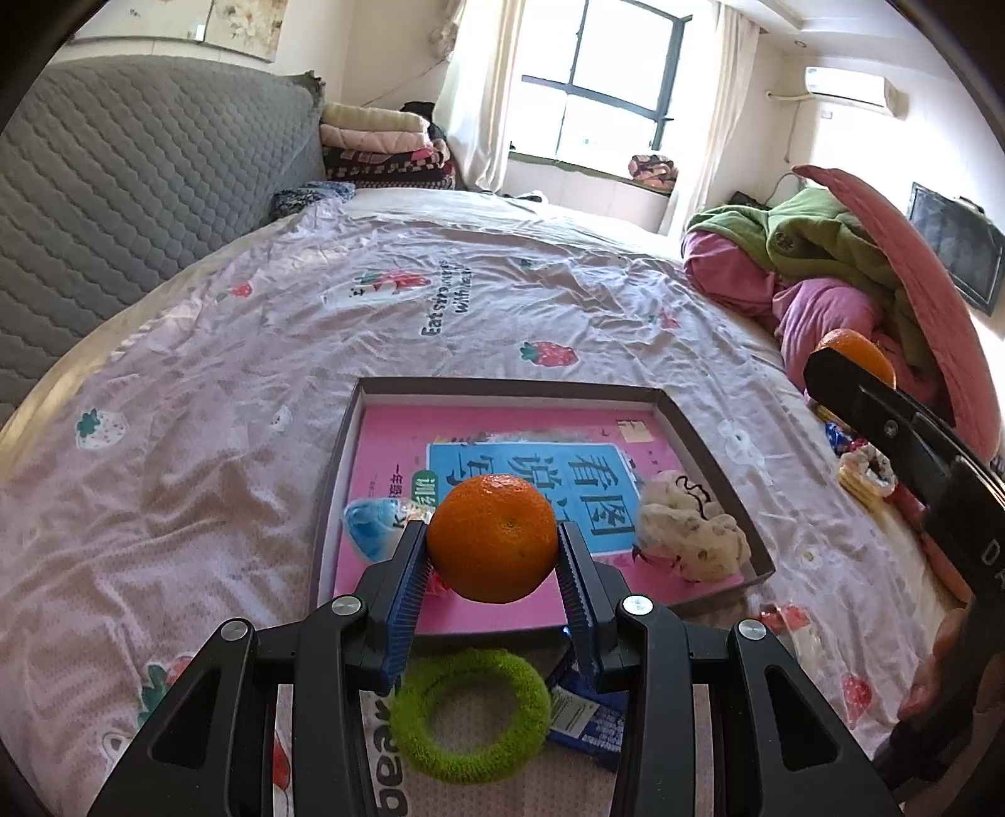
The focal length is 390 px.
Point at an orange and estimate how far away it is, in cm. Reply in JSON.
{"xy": [494, 534], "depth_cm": 10.0}
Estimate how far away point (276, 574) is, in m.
0.206
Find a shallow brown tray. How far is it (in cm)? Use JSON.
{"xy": [503, 388], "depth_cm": 35.5}
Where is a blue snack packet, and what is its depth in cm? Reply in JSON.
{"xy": [591, 717], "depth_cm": 14.7}
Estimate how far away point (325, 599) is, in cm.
18.8
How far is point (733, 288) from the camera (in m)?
0.761
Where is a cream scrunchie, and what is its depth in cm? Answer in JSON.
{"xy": [691, 534], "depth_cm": 20.8}
